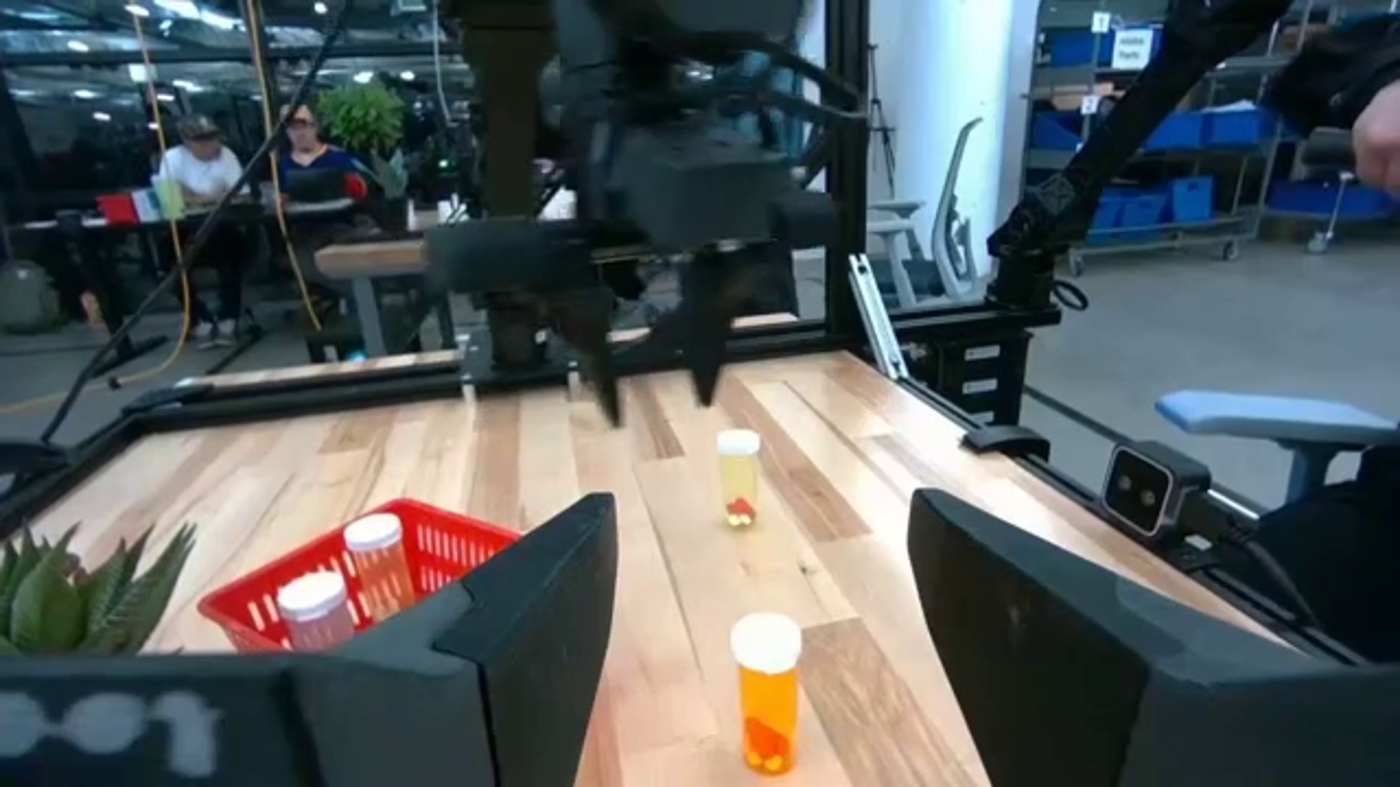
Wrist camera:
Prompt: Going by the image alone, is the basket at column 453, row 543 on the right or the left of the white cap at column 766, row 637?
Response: Left

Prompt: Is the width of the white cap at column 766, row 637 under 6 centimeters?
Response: Yes

